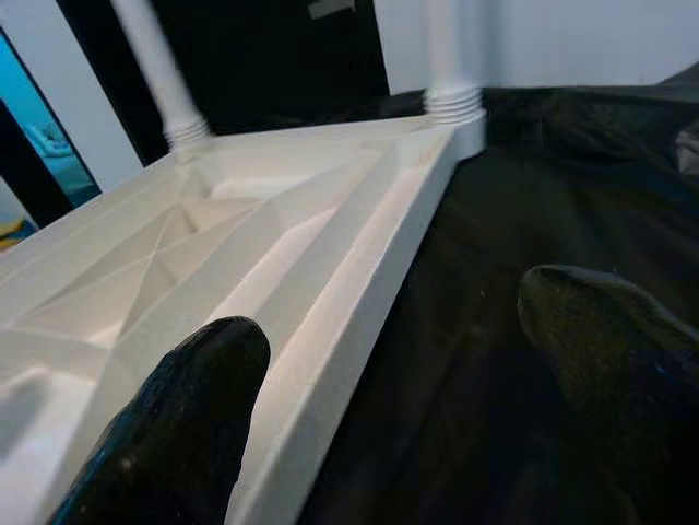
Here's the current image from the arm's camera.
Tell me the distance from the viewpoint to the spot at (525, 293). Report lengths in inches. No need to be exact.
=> ~4in
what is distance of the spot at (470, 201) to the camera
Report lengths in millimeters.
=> ~407mm
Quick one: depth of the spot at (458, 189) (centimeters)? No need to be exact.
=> ~43cm
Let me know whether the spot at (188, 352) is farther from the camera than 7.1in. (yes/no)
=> No
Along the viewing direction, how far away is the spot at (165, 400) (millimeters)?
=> ~67mm
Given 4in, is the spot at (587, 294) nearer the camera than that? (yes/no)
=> Yes
